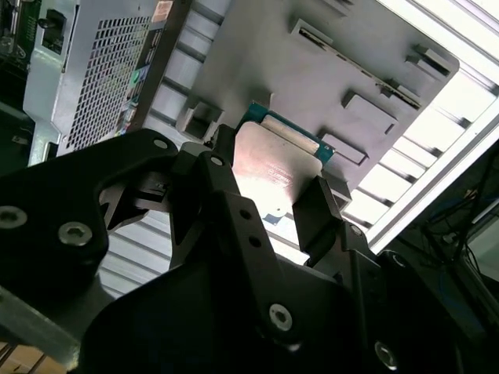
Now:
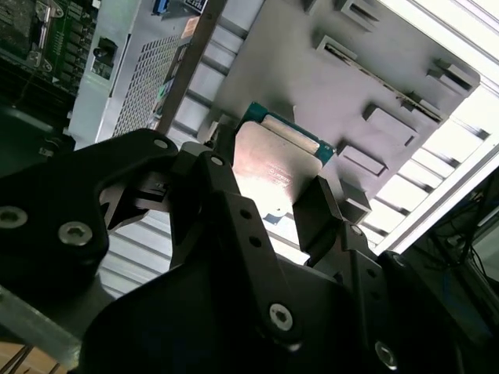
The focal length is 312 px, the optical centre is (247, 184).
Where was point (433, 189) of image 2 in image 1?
[416, 179]
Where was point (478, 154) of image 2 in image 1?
[460, 143]
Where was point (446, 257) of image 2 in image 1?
[441, 254]
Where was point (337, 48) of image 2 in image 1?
[312, 32]
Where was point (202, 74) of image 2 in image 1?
[177, 61]
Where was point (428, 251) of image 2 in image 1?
[423, 248]
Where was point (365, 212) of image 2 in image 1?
[345, 202]
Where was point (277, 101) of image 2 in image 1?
[254, 88]
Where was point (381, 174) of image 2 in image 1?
[362, 163]
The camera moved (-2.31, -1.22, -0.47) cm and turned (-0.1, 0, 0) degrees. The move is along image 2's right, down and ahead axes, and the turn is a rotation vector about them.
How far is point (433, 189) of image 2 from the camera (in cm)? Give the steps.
Match in image 1: (416, 179)
Lens distortion: small
Corrected for the turn = (416, 179) rotated by (0.1, 0, 0) degrees = (416, 178)
Parallax in x = 416 − 433 = -17 px
Pixels from centre = 416 − 247 = 169 px
Depth = (focal length × move right − pixels from centre × move ahead) ÷ parallax = (312 × (-2.31) − 169 × (-0.47)) ÷ (-17) = (-720.72 − (-79.43)) ÷ (-17) = -641.29 ÷ (-17) = 37.7 cm
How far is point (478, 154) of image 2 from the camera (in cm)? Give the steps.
Match in image 1: (460, 143)
Lens distortion: small
Corrected for the turn = (460, 143) rotated by (0.1, 0, 0) degrees = (460, 142)
Parallax in x = 460 − 478 = -18 px
Pixels from centre = 460 − 247 = 213 px
Depth = (focal length × move right − pixels from centre × move ahead) ÷ parallax = (312 × (-2.31) − 213 × (-0.47)) ÷ (-18) = (-720.72 − (-100.11)) ÷ (-18) = -620.61 ÷ (-18) = 34.5 cm
